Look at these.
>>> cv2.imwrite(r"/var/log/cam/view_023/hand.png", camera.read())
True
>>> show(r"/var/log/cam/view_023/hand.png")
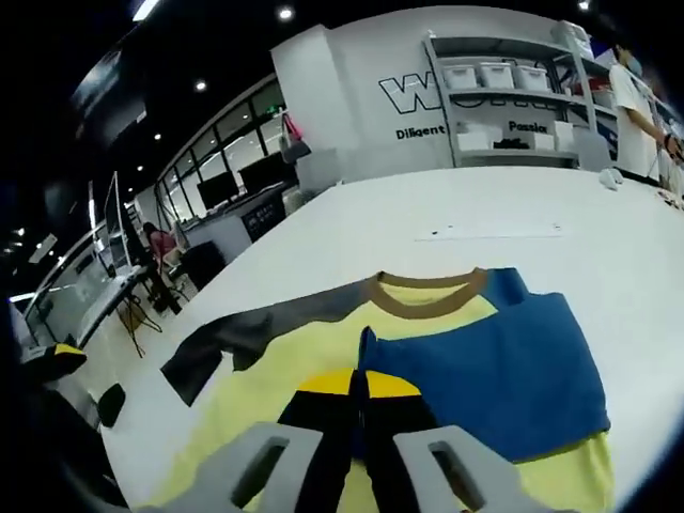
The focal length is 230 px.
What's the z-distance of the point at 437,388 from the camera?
Approximately 5.5 inches.
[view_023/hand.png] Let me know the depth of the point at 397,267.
Approximately 11.8 inches.
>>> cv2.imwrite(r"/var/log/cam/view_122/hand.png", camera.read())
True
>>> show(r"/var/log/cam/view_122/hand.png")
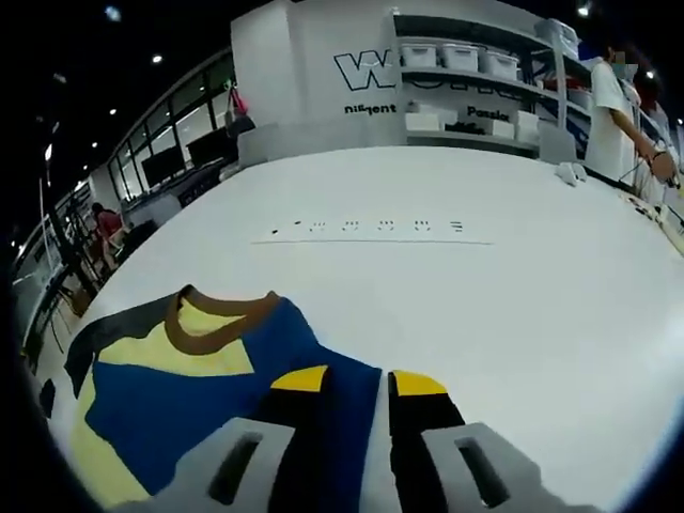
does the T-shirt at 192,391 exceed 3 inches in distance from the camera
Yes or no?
Yes.
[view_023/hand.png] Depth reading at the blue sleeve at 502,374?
Approximately 5.0 inches.
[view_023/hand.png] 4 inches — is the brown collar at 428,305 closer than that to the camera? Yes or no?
No.
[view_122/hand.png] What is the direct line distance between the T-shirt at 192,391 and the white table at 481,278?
Approximately 9.7 inches.
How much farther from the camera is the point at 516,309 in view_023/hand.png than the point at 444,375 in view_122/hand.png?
2.0 inches.
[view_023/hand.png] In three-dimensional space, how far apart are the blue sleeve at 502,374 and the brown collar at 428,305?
Approximately 4.2 inches.
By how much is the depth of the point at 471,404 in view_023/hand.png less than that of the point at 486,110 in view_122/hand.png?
59.2 inches.
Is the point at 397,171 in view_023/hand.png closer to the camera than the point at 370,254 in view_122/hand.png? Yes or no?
No.
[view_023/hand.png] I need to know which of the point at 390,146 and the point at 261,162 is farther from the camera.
The point at 261,162.
